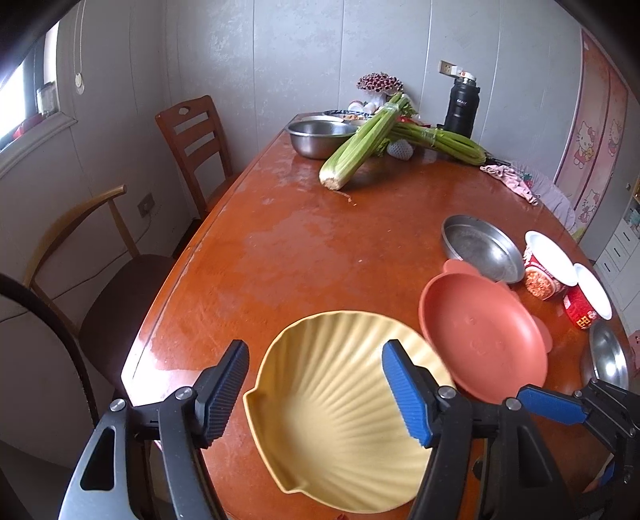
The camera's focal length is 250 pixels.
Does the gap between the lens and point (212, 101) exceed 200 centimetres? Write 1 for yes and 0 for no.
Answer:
0
